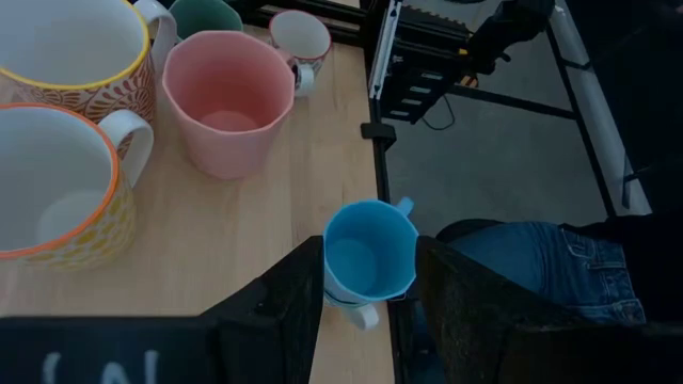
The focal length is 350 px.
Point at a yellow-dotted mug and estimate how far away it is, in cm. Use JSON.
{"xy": [67, 207], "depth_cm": 26.4}
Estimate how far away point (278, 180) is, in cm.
33.7
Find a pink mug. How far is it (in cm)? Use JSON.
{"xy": [228, 75], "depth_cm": 28.1}
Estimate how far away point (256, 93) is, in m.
0.296
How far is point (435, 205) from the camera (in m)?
1.575
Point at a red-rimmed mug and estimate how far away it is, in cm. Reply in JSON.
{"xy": [300, 33], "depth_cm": 39.6}
